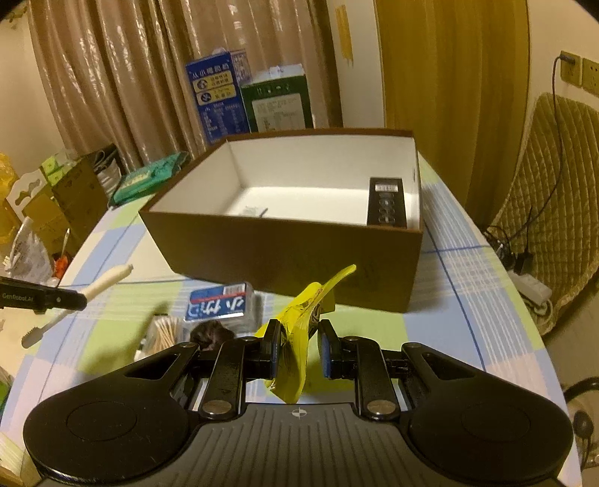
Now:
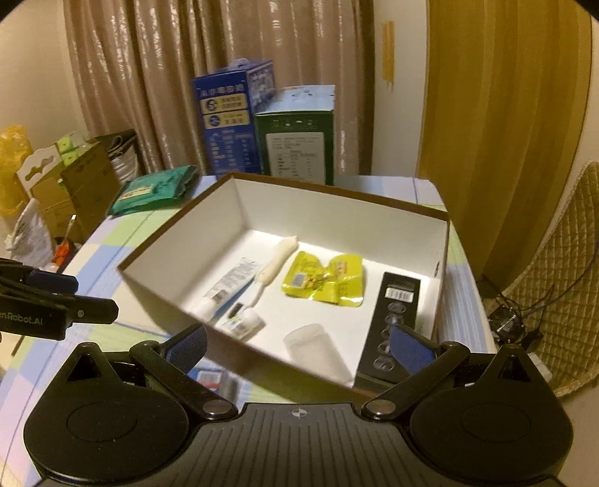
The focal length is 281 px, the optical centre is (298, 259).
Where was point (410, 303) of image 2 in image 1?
[396, 192]
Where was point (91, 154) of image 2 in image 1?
[78, 169]
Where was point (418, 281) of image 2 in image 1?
[400, 179]
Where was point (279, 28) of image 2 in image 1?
[241, 28]
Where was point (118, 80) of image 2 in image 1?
[93, 99]
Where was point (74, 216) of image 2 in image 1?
[68, 230]
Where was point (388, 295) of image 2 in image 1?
[377, 189]
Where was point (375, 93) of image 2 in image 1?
[337, 74]
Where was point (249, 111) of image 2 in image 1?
[235, 85]
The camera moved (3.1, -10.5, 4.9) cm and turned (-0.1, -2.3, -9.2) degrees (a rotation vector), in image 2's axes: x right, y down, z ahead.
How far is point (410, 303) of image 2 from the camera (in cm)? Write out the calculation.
In image 1: (396, 192)
Lens distortion: too large to triangulate
Depth ≈ 26.5 cm
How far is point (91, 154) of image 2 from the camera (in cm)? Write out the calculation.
In image 1: (78, 169)
Lens distortion: too large to triangulate
Depth ≈ 99.9 cm
